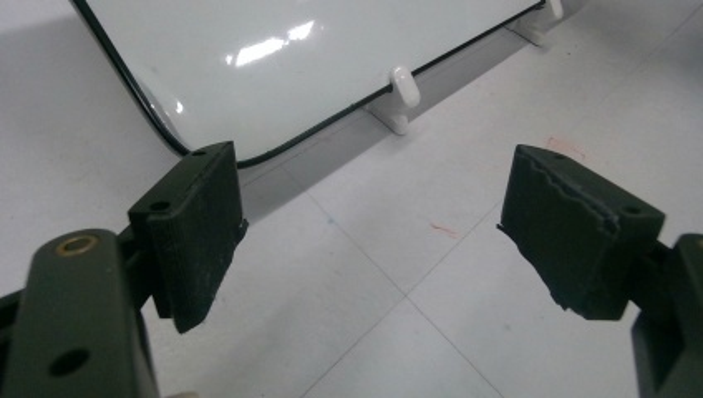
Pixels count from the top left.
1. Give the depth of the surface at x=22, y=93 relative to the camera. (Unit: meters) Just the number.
0.191
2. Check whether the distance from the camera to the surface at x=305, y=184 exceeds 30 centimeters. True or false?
False
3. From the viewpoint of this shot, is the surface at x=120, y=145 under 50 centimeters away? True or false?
True
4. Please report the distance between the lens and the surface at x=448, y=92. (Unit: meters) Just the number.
0.246
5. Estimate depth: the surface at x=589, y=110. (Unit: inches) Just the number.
10.2
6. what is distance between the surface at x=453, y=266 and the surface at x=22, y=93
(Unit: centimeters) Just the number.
24.3
